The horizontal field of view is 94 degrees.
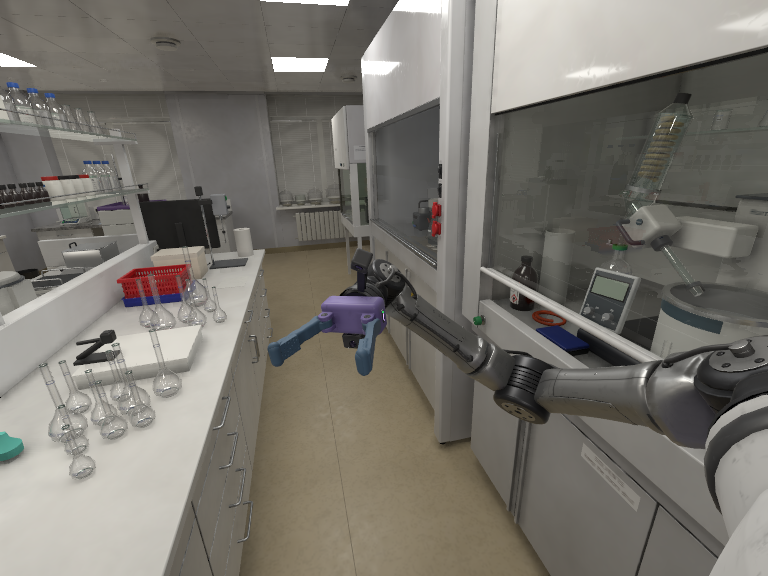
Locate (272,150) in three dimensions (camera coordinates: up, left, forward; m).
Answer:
(2.262, 1.835, 5.875)

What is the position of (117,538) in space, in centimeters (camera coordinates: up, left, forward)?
(-49.5, 52.6, 70.5)

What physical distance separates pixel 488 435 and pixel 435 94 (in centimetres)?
147.5

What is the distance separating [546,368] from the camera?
601 mm

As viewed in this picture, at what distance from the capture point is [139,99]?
17.391ft

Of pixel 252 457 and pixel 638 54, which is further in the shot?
pixel 252 457

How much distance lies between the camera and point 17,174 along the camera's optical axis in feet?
16.671

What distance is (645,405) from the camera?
0.404 metres

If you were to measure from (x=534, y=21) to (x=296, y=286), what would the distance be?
3.956 m

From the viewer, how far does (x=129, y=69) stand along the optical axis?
13.061 feet

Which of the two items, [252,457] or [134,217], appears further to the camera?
[134,217]

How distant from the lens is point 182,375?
1.248 m

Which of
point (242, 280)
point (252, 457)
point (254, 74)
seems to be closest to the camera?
point (252, 457)

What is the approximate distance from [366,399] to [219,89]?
513.5cm

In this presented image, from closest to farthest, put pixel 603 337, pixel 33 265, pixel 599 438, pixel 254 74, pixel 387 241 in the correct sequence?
pixel 603 337, pixel 599 438, pixel 387 241, pixel 254 74, pixel 33 265

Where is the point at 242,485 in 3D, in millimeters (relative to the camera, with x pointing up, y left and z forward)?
(-732, 525, 1324)

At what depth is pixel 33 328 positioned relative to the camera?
1.327m

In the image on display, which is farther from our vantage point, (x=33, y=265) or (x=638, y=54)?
(x=33, y=265)

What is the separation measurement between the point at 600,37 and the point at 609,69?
0.080 m

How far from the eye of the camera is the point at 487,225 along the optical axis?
1.385 metres

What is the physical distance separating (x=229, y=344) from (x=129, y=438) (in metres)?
0.522

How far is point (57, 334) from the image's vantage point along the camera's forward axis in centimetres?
144.9

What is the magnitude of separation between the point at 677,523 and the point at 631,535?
16.3 centimetres
